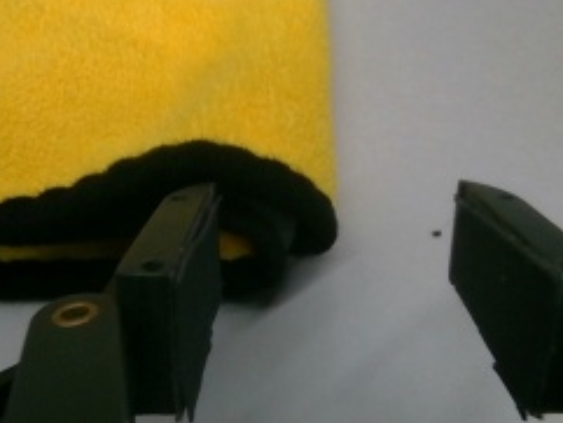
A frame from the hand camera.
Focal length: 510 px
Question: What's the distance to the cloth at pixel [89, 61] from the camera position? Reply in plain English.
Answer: The distance from the camera to the cloth at pixel [89, 61] is 14.3 centimeters.

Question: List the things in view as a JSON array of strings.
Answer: ["yellow cloth with black edging", "black gripper fingers", "pale grey surface", "small dark speck"]

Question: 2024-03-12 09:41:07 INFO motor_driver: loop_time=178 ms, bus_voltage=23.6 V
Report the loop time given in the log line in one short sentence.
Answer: The loop time is 178 ms.

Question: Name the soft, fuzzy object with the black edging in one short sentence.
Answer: It is a folded yellow cloth.

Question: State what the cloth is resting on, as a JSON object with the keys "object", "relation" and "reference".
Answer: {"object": "cloth", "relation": "on", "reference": "pale grey surface"}

